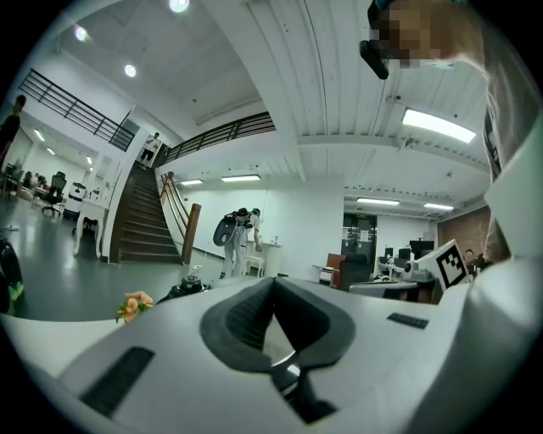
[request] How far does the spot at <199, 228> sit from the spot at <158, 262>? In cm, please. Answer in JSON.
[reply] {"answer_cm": 221.2}
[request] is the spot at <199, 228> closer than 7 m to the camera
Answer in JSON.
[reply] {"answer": true}
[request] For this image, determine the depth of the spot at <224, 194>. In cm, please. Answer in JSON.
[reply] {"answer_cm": 389.7}
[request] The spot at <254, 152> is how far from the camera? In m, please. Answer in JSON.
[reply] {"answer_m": 2.432}
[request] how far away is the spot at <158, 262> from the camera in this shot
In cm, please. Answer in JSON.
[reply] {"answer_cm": 179.4}
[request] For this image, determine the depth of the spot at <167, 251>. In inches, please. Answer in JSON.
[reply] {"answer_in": 84.1}
